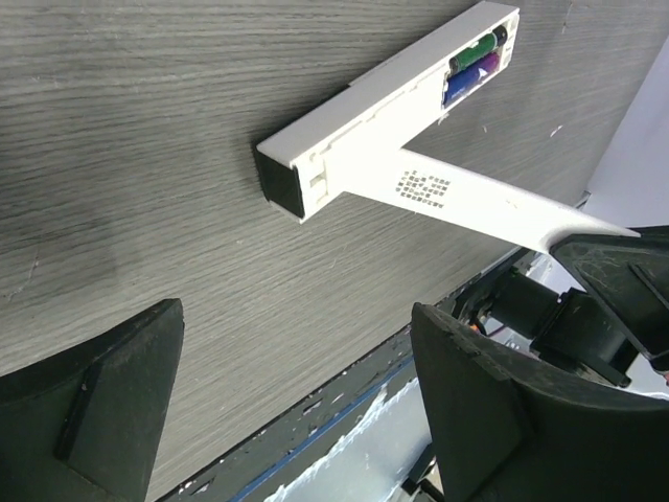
To grasp the green cylindrical battery located at column 470, row 54, the jaws have to slide right.
The remaining forward travel before the fingers are even with the green cylindrical battery located at column 470, row 54 is 0.115 m.
